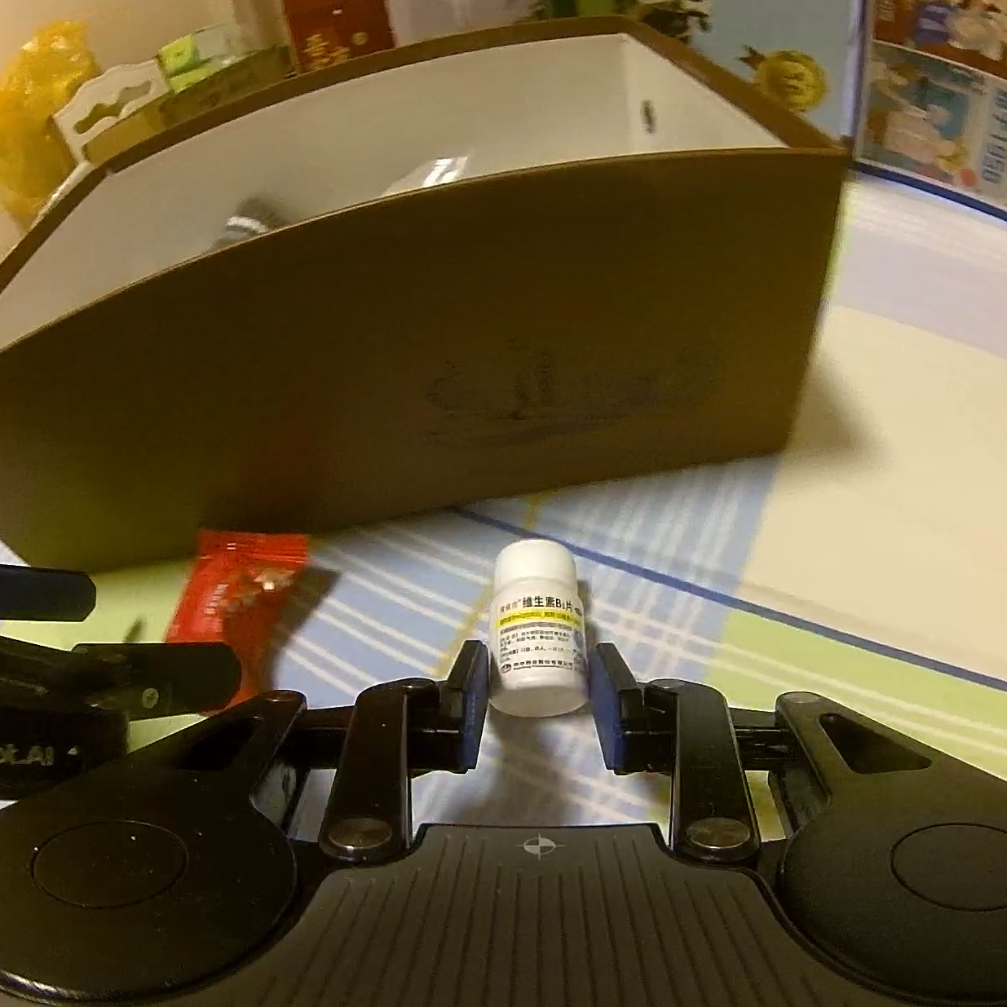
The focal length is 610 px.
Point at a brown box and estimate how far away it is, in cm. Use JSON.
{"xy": [377, 388], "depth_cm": 16.8}
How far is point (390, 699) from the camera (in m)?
0.092
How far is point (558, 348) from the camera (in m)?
0.165
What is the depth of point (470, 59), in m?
0.278
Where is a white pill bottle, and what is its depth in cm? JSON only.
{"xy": [537, 633], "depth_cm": 13.6}
